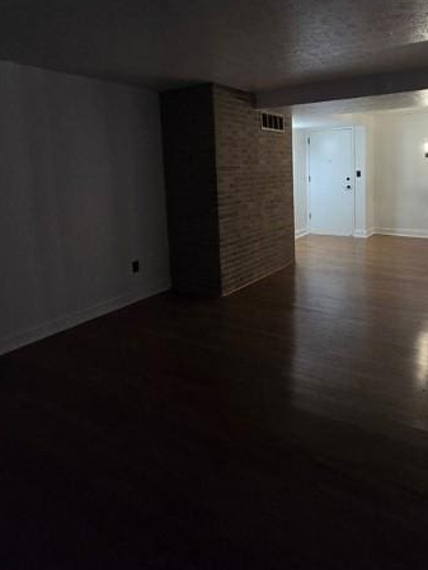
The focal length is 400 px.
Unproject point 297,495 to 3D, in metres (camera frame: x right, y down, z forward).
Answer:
(0.39, 0.90, 1.90)

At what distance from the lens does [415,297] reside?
405 centimetres

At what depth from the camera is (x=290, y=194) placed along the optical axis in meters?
5.40

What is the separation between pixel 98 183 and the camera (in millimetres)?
4049

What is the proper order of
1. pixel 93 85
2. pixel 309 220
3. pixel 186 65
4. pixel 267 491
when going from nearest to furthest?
pixel 267 491
pixel 186 65
pixel 93 85
pixel 309 220

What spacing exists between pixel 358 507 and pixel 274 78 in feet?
11.5

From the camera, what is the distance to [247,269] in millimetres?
4893

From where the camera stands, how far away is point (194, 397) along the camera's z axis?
2.71 metres

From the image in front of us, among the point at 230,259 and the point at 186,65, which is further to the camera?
the point at 230,259

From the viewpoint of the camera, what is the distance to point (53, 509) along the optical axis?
2031 millimetres

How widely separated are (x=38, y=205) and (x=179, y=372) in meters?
1.94

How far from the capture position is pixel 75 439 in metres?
2.47

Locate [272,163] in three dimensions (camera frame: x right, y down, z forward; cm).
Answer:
(78, -163, 500)

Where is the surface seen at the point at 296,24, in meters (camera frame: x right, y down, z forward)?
(0.51, -1.64, 2.20)

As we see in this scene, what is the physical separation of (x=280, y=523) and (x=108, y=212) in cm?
326

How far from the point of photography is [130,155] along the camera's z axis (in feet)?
14.0

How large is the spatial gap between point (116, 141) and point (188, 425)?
9.64 ft

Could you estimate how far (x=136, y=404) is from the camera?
107 inches

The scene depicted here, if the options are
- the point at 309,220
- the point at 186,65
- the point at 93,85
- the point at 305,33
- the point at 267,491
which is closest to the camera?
the point at 267,491

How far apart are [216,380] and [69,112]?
2733mm

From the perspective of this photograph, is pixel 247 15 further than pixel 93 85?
No

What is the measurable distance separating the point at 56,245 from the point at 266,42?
8.41 feet

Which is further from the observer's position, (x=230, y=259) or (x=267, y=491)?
(x=230, y=259)
